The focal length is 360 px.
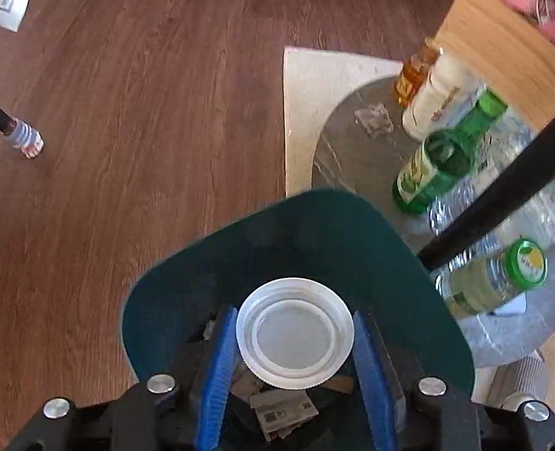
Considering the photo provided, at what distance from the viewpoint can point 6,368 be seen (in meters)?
0.44

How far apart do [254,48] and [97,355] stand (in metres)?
0.68

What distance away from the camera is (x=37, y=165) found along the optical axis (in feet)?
1.91

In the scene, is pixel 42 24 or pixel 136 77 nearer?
pixel 136 77

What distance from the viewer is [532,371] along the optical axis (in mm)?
475

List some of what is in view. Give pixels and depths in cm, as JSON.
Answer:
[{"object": "green trash bin", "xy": [298, 241], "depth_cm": 36.3}, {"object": "white plastic lid", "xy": [295, 333], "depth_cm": 12.0}]

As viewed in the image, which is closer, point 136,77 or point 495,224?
point 495,224

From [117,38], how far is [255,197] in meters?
0.54

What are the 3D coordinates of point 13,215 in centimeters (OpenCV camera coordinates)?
(-48.7, -1.7, 54.1)

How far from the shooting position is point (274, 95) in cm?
68.4

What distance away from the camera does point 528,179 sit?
7.33 inches

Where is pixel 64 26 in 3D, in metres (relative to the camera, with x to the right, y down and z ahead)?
(-0.575, -0.524, 0.737)

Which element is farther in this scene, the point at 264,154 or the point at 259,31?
the point at 259,31

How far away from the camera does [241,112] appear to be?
662 mm

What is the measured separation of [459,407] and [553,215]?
0.992 feet

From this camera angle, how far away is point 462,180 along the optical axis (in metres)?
0.38

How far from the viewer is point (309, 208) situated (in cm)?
30.1

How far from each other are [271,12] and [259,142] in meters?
0.41
